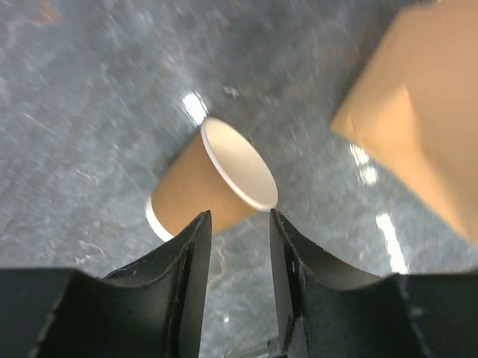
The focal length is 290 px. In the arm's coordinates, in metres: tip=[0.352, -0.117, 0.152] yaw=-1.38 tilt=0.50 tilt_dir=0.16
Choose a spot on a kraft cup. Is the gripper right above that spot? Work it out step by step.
Kraft cup: pixel (219, 175)
Going straight down, the gripper lands at: (239, 148)
Error right in the image ≈ -0.013 m
Error up in the image ≈ 0.000 m
Image right, in the arm's axes = (cos(yaw), sin(yaw)) = (cos(-1.38), sin(-1.38)) = (0.190, -0.982)
Image up, in the arm's axes = (-sin(yaw), cos(yaw)) = (0.982, 0.190)
Move = error right × image right + error up × image up = -0.013 × (0.190, -0.982) + 0.000 × (0.982, 0.190) = (-0.002, 0.013) m
Goal = tip + move = (0.352, -0.117) + (-0.002, 0.013) = (0.350, -0.104) m
Distance to move = √((-0.002)² + 0.013²) = 0.013 m
Lined up (within 0.02 m)? 0.013 < 0.02, so yes
